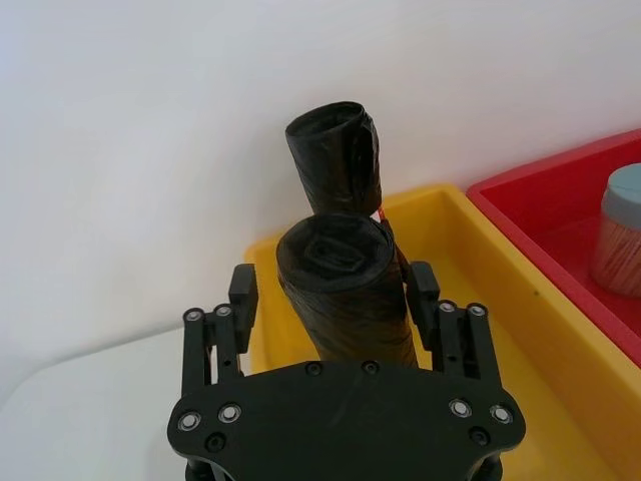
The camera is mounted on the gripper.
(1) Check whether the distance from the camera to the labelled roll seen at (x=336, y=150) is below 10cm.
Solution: No
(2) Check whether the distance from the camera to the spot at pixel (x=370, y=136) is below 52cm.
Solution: Yes
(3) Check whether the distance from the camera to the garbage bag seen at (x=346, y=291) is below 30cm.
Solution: Yes
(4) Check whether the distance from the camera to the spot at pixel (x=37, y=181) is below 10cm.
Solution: No
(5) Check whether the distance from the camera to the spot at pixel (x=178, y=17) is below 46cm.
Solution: Yes
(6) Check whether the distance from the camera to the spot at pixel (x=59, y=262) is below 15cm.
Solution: No
